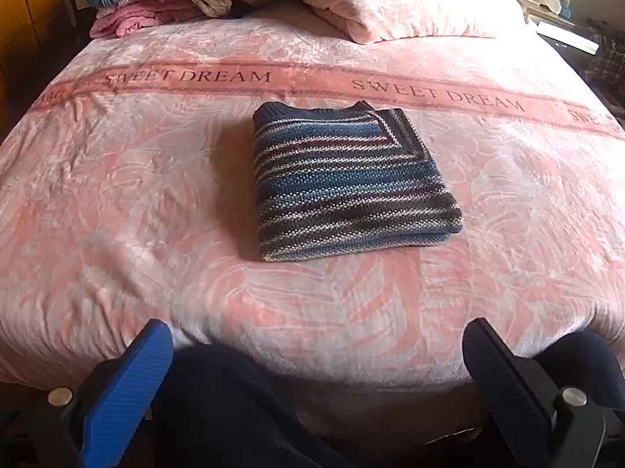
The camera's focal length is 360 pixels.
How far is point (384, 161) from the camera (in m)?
0.497
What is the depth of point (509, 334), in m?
0.396
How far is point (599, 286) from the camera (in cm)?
43.4
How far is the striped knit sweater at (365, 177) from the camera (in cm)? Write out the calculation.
True span ≈ 25.6 cm
Endpoints: (256, 183), (439, 173)
Apparent span = √((439 − 256)² + (183 − 173)²) = 183 px
Depth = focal length × true span / apparent span = 360 × 25.6 / 183 = 50.4 cm
